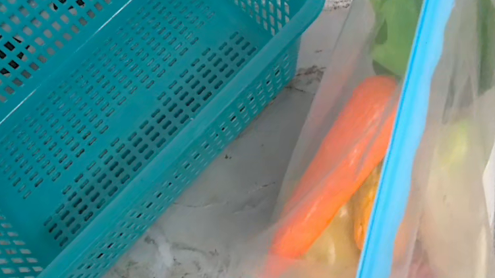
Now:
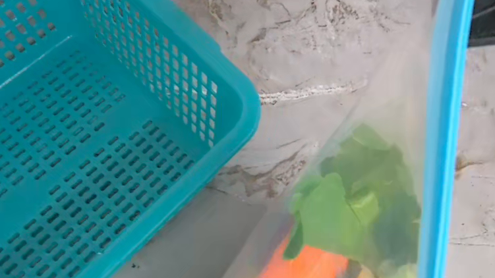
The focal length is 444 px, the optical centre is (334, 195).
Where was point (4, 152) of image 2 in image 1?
[122, 67]
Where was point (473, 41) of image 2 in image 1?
moved
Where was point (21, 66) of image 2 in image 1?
out of view
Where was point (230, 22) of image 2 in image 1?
out of view
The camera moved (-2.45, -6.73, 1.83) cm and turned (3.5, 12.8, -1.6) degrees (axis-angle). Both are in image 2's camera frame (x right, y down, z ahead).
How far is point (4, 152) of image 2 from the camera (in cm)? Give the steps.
Match in image 1: (122, 67)
Lens distortion: small, but non-square pixels can throw off triangulation
Depth by eye ≈ 37.9 cm
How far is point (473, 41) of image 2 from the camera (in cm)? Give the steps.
Match in image 1: it moved, so can't triangulate
Depth by eye ≈ 11.1 cm
